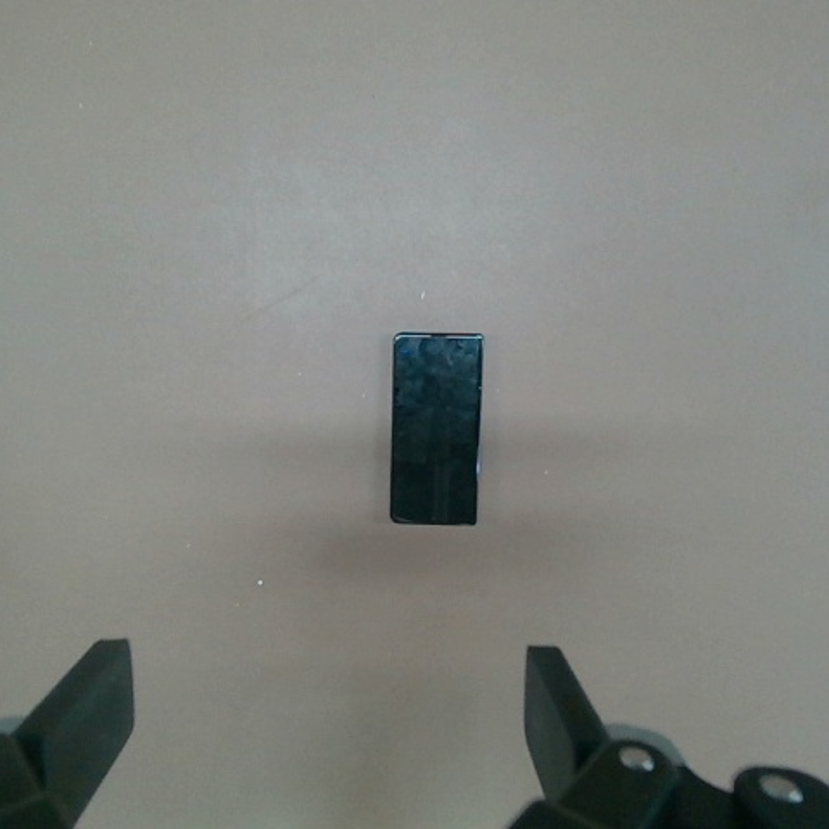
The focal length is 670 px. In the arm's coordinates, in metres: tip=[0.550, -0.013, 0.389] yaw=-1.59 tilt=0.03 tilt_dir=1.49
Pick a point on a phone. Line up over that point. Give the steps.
Phone: at (437, 367)
Going straight down, the gripper lands at: (377, 435)
Error right in the image ≈ 0.049 m
Error up in the image ≈ 0.057 m
Image right, in the arm's axes = (cos(yaw), sin(yaw)) = (cos(-1.59), sin(-1.59)) = (-0.019, -1.000)
Image up, in the arm's axes = (-sin(yaw), cos(yaw)) = (1.000, -0.019)
Move = error right * image right + error up * image up = 0.049 * (-0.019, -1.000) + 0.057 * (1.000, -0.019) = (0.056, -0.050) m
Goal = tip + move = (0.550, -0.013) + (0.056, -0.050) = (0.606, -0.063) m
Distance to move = sqrt(0.056^2 + (-0.050)^2) = 0.075 m
Lined up before the move (within 0.02 m)? 0.075 >= 0.02, so no
